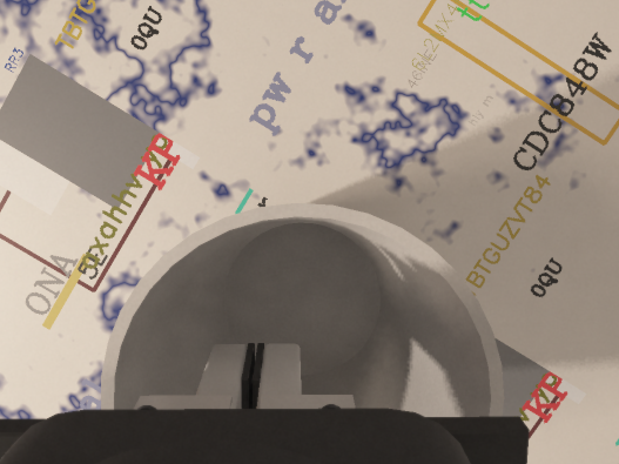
Given 10 centimetres, is the cup at (x=315, y=303) nearer the camera than that? (yes/no)

No

Pixel (x=505, y=297) — depth? Roughly is fine.

Roughly 23 centimetres

i need the depth for pixel (x=266, y=243)
Roughly is fine.

Roughly 22 centimetres

